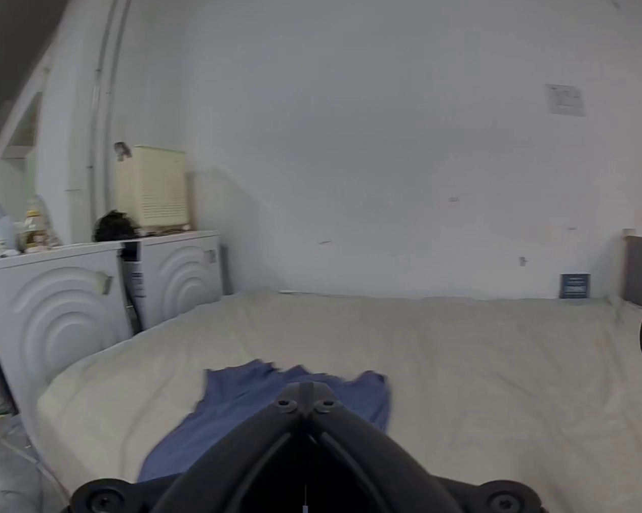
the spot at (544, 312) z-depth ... 0.908 meters.
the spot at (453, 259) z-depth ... 1.267 meters.
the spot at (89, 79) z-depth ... 1.335 meters.
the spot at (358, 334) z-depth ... 0.879 meters.
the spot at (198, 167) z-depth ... 1.713 meters.
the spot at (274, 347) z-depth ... 0.807 meters.
